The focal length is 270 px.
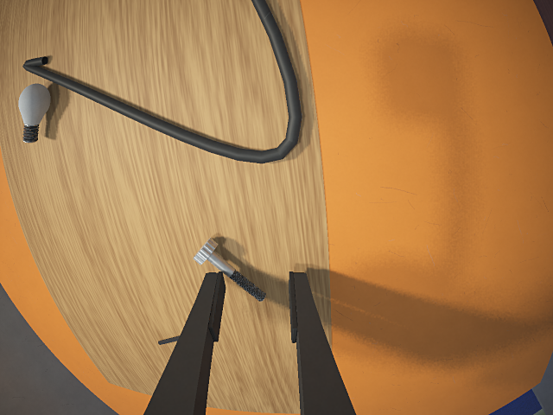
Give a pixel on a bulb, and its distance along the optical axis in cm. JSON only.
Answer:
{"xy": [33, 110], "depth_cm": 10.3}

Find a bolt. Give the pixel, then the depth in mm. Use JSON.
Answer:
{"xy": [227, 269], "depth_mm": 131}

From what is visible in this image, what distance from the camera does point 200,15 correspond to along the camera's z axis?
9.9 cm

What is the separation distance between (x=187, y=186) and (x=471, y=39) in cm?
16.4

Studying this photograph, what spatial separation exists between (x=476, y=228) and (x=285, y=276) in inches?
4.42

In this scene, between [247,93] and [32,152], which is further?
[32,152]

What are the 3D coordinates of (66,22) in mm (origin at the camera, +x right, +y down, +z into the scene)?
(-132, -116, 100)

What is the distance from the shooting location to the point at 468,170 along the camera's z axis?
0.361ft

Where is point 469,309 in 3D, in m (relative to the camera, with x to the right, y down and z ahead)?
(0.131, 0.069, 0.138)

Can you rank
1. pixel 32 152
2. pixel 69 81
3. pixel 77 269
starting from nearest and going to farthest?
pixel 69 81 < pixel 32 152 < pixel 77 269

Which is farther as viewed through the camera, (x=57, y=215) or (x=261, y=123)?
(x=57, y=215)

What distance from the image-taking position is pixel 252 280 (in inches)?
5.62

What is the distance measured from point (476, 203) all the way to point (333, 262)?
0.282 ft

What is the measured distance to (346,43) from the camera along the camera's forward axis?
98 millimetres

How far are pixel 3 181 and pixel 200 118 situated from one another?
21.0 centimetres

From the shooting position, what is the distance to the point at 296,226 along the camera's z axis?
129mm

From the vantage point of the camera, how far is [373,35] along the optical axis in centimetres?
9.5

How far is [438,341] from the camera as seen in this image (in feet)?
0.488

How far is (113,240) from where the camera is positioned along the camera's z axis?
146 mm
